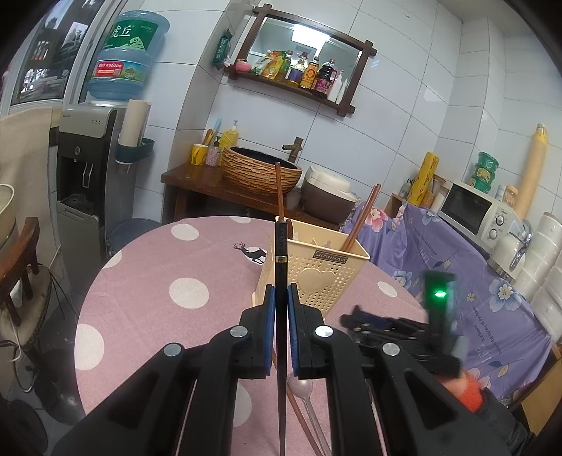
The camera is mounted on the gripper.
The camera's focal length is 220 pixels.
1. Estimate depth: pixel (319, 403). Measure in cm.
21.8
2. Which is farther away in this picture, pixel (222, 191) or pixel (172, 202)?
pixel (172, 202)
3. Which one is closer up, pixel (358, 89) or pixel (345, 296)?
pixel (345, 296)
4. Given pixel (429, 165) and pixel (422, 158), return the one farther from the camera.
pixel (422, 158)
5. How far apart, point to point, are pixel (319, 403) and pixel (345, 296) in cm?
27.7
